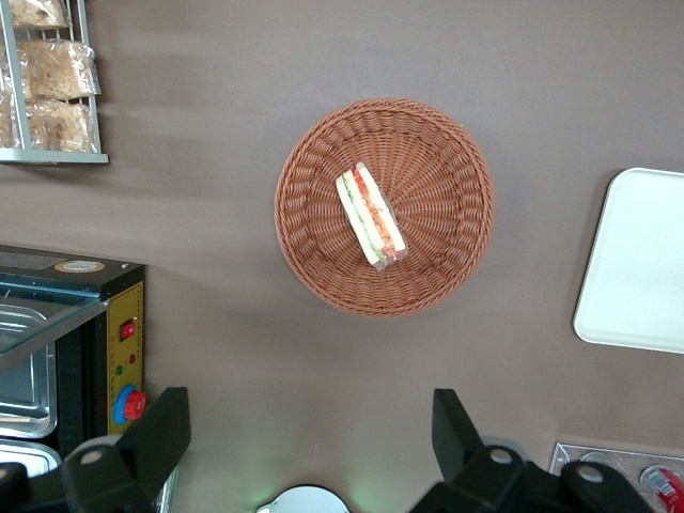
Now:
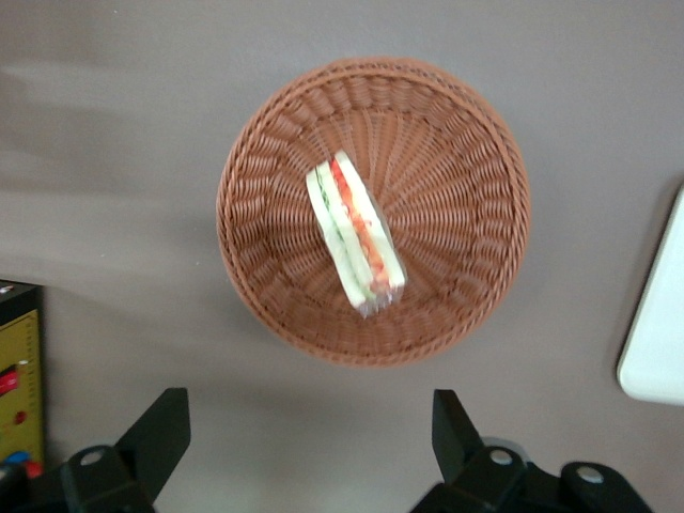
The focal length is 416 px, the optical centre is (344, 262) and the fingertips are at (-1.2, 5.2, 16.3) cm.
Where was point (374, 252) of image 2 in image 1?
[384, 228]
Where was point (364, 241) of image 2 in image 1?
[377, 221]
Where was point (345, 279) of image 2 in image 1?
[365, 247]
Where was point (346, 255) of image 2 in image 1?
[365, 232]
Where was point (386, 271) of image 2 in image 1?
[392, 241]
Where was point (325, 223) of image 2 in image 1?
[350, 211]
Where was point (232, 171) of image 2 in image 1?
[285, 177]
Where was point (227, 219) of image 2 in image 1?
[281, 211]
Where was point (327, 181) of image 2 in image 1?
[351, 182]
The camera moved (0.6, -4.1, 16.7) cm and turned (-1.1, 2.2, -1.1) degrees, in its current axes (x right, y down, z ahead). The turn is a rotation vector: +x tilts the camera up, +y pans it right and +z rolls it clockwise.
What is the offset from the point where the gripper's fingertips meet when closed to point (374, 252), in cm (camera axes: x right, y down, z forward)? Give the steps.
Match in image 1: (384, 228)
Lens distortion: small
Without the rotation = (384, 228) rotated by (1.1, -2.2, 1.1) degrees = (369, 221)
Parallax in y = 221 − 252 = -31 px
Pixels from centre = 221 − 262 = -41 px
Depth = (focal length × move down − pixels from centre × move ahead) / parallax = (416 × (-4.1) − (-41) × 16.7) / (-31) = (-1705.6 − (-684.7)) / (-31) = -1020.9 / (-31) = 32.9 cm
Right of the camera = (x − centre x) × depth / focal length = (374 − 344) × 32.9 / 416 = 2.4 cm
Down from the camera = (y − centre y) × depth / focal length = (252 − 262) × 32.9 / 416 = -0.8 cm
Offset = (right, down, depth) − fingertips = (2.4, -0.8, 32.9) − (-1.2, 5.2, 16.3) = (3.6, -6.0, 16.6) cm
Would closing now pinch that exact spot? no
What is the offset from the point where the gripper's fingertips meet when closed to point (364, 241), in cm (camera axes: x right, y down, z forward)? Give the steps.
Match in image 1: (377, 221)
Lens distortion: small
Without the rotation = (377, 221) rotated by (1.1, -2.2, 1.1) degrees = (362, 214)
Parallax in y = 214 − 241 = -27 px
Pixels from centre = 214 − 262 = -48 px
Depth = (focal length × move down − pixels from centre × move ahead) / parallax = (416 × (-4.1) − (-48) × 16.7) / (-27) = (-1705.6 − (-801.6)) / (-27) = -904 / (-27) = 33.5 cm
Right of the camera = (x − centre x) × depth / focal length = (364 − 344) × 33.5 / 416 = 1.6 cm
Down from the camera = (y − centre y) × depth / focal length = (241 − 262) × 33.5 / 416 = -1.7 cm
Offset = (right, down, depth) − fingertips = (1.6, -1.7, 33.5) − (-1.2, 5.2, 16.3) = (2.8, -6.9, 17.2) cm
Would closing now pinch that exact spot? no
